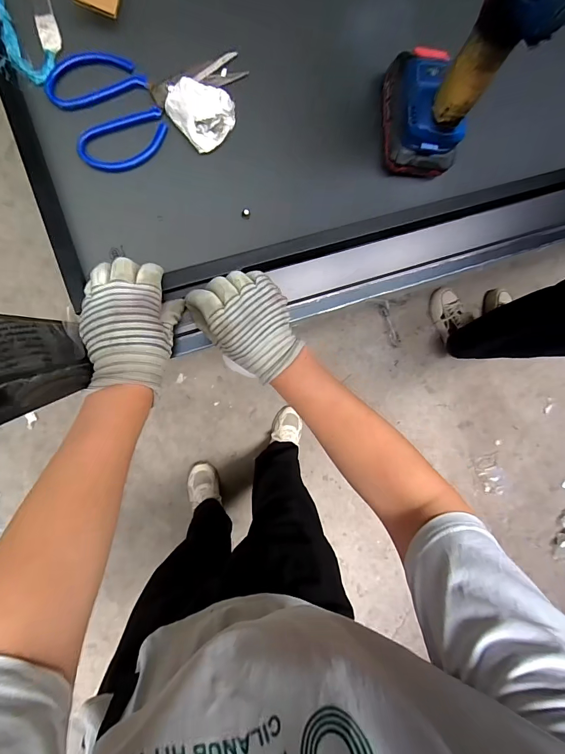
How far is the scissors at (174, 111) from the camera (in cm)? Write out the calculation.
Opposite edges: (47, 78), (246, 77)
True size across the view ~ 21.2 cm
Size in pixels = sqrt((246 - 47)**2 + (78 - 77)**2) = 199 px
Focal length ~ 360 px
Distance from the camera = focal length * true size / size in pixels = 360 * 21.2 / 199 = 38.4 cm
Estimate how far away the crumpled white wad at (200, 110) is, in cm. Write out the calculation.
Opposite edges: (168, 85), (220, 145)
True size across the view ~ 8.2 cm
Size in pixels = sqrt((220 - 168)**2 + (145 - 85)**2) = 79 px
Distance from the camera = focal length * true size / size in pixels = 360 * 8.2 / 79 = 37.4 cm
